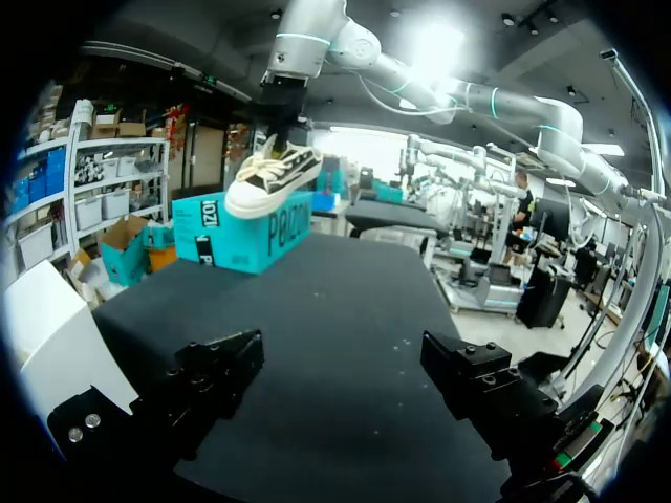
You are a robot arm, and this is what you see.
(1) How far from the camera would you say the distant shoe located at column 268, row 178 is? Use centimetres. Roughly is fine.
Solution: 36
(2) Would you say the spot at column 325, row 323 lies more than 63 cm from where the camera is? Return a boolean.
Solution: false
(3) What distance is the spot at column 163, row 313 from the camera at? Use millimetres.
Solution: 277
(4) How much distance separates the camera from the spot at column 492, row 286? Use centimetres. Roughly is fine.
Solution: 162
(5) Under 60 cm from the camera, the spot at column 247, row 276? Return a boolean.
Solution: true
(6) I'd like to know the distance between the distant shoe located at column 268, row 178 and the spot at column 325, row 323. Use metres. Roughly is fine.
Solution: 0.27
